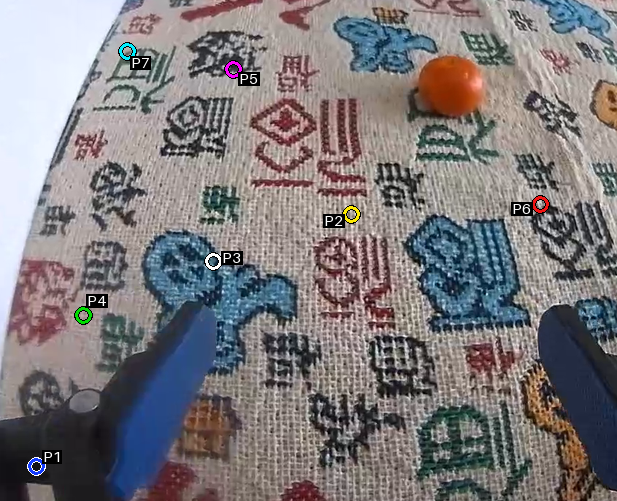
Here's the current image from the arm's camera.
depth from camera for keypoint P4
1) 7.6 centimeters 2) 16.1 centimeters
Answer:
2) 16.1 centimeters
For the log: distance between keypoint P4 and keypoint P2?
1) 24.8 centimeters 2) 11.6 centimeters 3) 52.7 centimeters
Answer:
2) 11.6 centimeters
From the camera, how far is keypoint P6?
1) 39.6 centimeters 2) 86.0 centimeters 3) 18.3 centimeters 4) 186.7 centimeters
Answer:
3) 18.3 centimeters
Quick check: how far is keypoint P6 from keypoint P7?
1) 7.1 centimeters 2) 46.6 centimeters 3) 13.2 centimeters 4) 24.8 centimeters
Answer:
4) 24.8 centimeters
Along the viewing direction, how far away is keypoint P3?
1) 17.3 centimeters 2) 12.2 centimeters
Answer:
1) 17.3 centimeters
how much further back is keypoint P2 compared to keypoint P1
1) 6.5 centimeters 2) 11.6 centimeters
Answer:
2) 11.6 centimeters
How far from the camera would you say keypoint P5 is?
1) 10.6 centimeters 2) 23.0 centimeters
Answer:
2) 23.0 centimeters
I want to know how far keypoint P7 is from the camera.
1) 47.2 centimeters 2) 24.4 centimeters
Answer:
2) 24.4 centimeters
